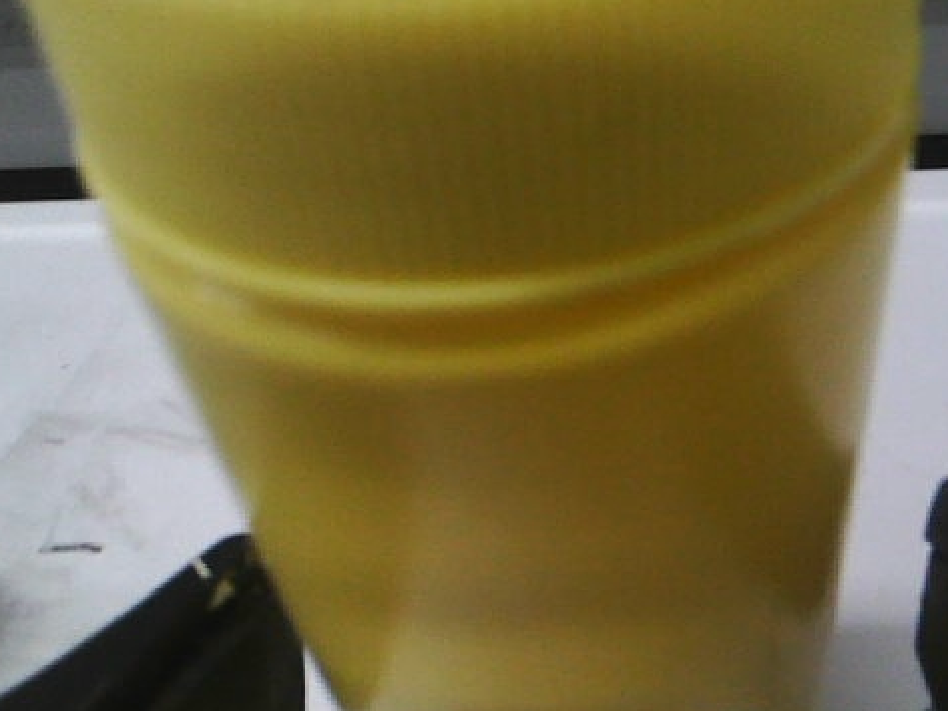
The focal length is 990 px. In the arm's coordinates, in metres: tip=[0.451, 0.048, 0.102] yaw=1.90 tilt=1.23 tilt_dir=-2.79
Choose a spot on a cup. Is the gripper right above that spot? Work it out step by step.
Cup: pixel (493, 173)
Where the gripper would land: (607, 597)
Offset right in the image ≈ -0.003 m
Offset up in the image ≈ -0.011 m, after correcting for the viewing angle (in raw pixels, the point is above the landing spot)
Image right, in the arm's axes = (cos(yaw), sin(yaw)) = (cos(1.90), sin(1.90)) = (-0.323, 0.946)
Image up, in the arm's axes = (-sin(yaw), cos(yaw)) = (-0.946, -0.323)
Move = offset right × image right + offset up × image up = -0.003 × (-0.323, 0.946) + (-0.011) × (-0.946, -0.323) = (0.011, 0.001) m
Target = tip + move = (0.451, 0.048) + (0.011, 0.001) = (0.462, 0.049) m
Distance to move = √(0.011² + 0.001²) = 0.011 m
Lined up (within 0.02 m)? 0.011 < 0.02, so yes
